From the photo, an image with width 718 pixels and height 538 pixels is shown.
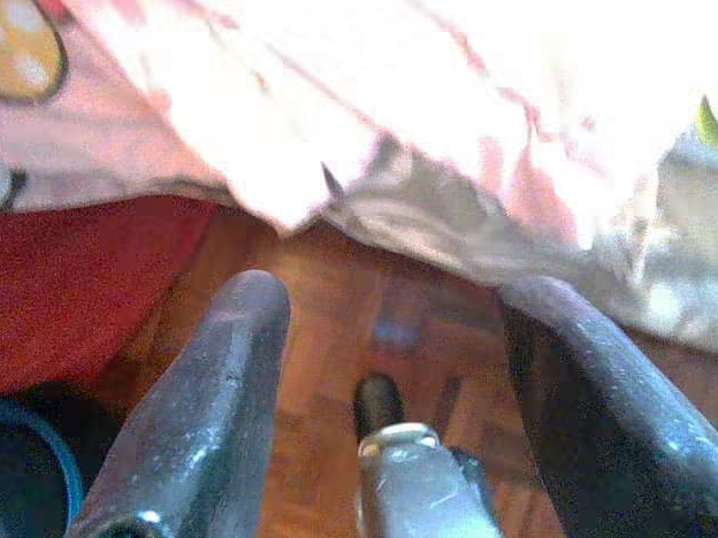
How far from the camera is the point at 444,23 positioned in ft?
0.808

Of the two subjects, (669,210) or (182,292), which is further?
(182,292)

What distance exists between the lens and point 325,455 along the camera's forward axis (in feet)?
2.234

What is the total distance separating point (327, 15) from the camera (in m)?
0.242

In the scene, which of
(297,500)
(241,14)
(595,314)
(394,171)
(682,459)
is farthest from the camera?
(297,500)

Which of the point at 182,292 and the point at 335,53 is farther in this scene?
the point at 182,292

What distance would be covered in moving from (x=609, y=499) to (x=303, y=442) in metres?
0.669

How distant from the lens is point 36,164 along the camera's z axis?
0.290m

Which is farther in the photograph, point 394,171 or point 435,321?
point 435,321

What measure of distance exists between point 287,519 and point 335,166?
0.598 meters

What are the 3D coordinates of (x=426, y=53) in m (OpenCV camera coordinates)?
(0.037, -0.118, 0.252)

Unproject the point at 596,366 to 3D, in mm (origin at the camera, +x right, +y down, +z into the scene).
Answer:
(34, 14, 67)

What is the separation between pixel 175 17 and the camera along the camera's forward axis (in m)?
0.237

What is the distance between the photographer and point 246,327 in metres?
0.074

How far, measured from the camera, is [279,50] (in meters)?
0.247

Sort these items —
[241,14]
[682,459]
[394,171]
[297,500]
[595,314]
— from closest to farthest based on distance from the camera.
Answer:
1. [682,459]
2. [595,314]
3. [241,14]
4. [394,171]
5. [297,500]

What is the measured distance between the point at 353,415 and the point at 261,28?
1.849 ft

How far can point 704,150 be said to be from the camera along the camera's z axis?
29.1 centimetres

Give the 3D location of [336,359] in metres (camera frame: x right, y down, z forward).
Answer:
(-0.035, 0.135, 0.690)

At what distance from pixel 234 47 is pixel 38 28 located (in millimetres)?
103

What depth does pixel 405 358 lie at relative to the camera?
2.272 ft

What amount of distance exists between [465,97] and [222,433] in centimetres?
24.9

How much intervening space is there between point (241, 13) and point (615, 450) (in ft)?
0.834
